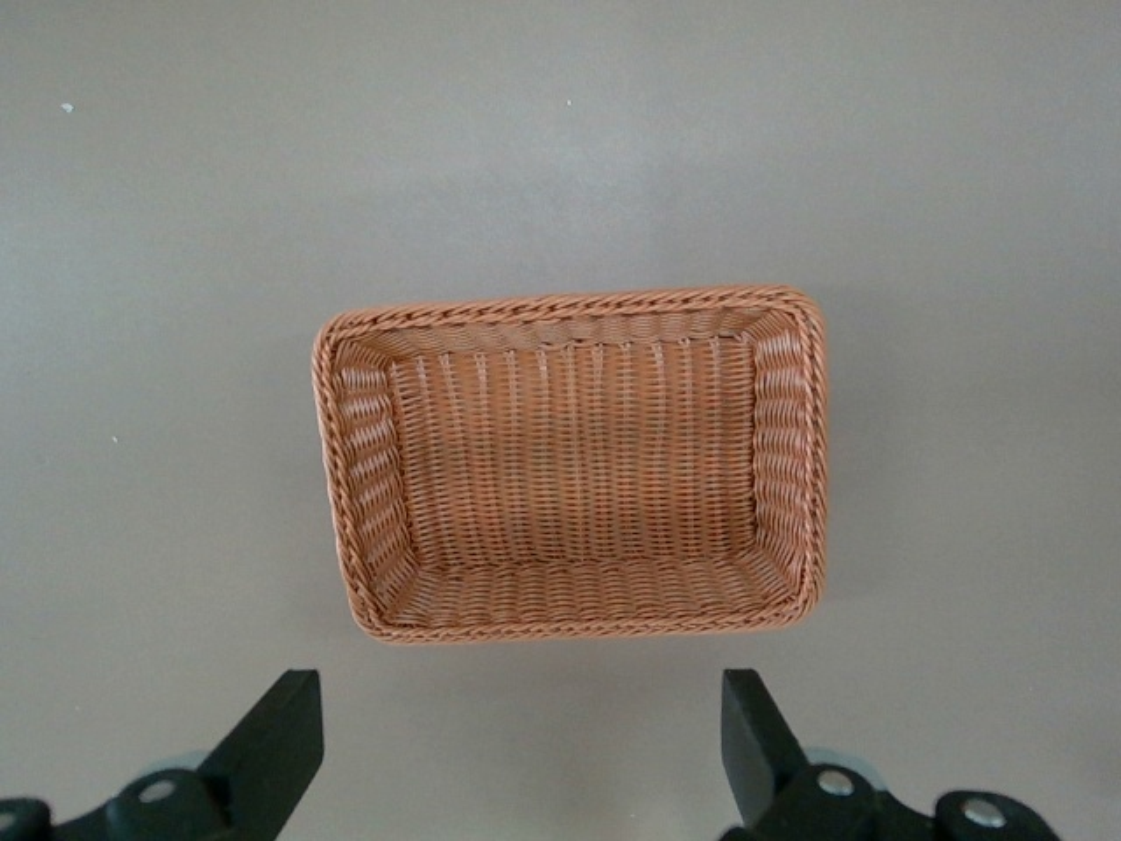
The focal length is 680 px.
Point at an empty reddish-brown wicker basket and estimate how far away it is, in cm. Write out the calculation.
Pixel: (570, 314)
Opposite edges: (328, 480), (828, 453)
Span in pixels = sqrt((828 - 328)**2 + (480 - 453)**2) = 501 px
True span ~ 33.9 cm
Depth = focal length * true span / span in pixels = 680 * 33.9 / 501 = 46.0 cm
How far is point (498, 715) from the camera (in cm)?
56.6
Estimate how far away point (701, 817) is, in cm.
57.9
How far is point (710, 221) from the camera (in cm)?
48.7
